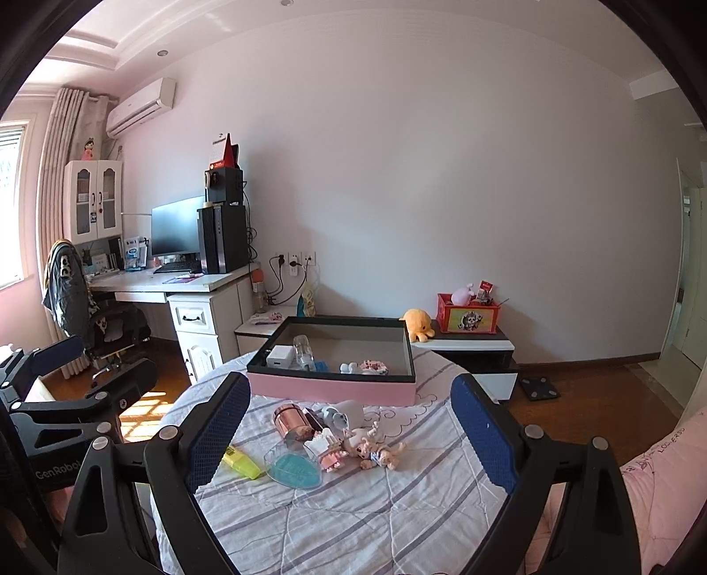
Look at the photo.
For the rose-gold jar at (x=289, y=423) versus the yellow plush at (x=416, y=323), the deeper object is the yellow plush.
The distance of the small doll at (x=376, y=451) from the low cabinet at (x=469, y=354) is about 114.0 cm.
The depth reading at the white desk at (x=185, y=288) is 116.3 cm.
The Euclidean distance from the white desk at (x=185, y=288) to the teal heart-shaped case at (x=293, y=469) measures 117.1 cm.
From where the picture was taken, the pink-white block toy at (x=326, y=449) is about 29.4 cm away.
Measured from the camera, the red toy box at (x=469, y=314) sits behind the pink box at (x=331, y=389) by 93.0 cm.
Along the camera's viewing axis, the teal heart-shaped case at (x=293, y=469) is 28.9 cm out.
